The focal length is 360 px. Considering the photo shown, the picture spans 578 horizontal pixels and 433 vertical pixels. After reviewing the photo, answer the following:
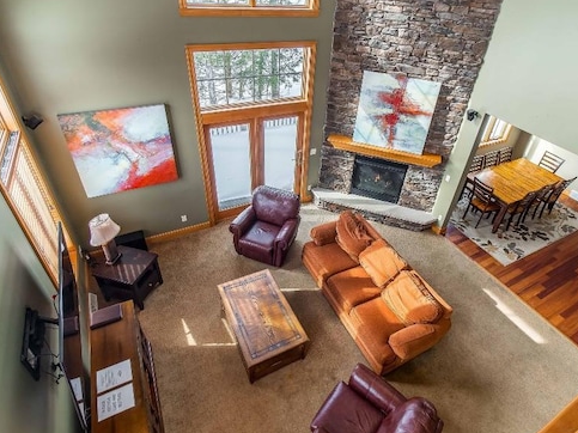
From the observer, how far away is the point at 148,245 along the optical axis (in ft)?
19.3

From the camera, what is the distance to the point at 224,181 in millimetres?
6162

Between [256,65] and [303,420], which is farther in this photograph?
[256,65]

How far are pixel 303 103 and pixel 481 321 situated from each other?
4.13 metres

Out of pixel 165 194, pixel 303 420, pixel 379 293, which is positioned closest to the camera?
pixel 303 420

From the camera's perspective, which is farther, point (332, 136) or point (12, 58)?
point (332, 136)

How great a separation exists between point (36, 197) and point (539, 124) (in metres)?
6.08

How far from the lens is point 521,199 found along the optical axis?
6.26m

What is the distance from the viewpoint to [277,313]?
4303mm

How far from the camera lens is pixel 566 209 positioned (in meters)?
7.50

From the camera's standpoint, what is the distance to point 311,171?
21.5 feet

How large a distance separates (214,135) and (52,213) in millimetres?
2307

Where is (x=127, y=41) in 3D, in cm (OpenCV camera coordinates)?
(-184, -202, 425)

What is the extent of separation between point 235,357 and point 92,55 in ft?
12.5

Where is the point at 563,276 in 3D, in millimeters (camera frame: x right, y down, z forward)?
(4563, 1001, 5733)

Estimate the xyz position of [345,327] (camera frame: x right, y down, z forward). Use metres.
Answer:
(0.74, 1.43, 4.74)

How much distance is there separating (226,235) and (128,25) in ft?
10.7

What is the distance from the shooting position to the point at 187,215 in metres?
5.97

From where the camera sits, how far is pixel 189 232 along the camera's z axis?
613cm

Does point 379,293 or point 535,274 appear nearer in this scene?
point 379,293

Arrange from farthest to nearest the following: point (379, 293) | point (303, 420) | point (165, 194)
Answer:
1. point (165, 194)
2. point (379, 293)
3. point (303, 420)

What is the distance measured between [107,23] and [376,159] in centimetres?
430

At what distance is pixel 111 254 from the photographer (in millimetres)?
4881
